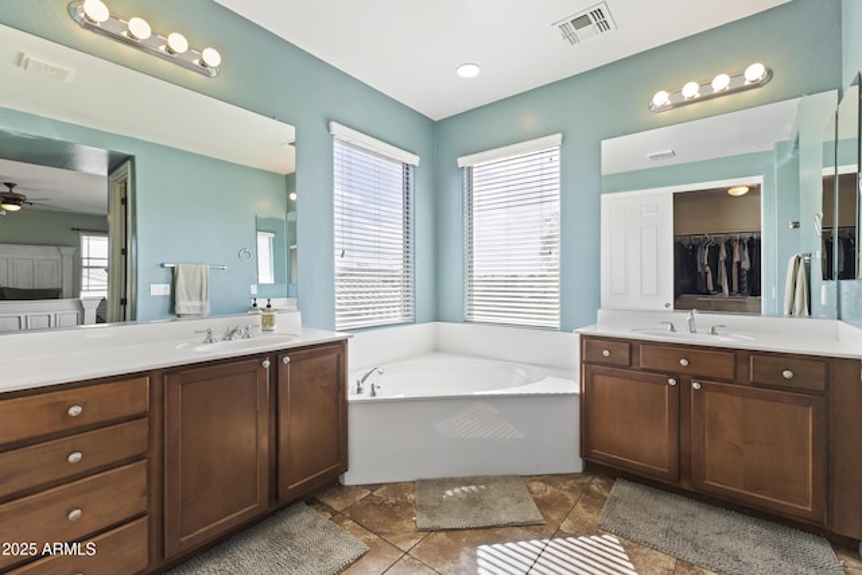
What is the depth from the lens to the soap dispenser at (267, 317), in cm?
227.9
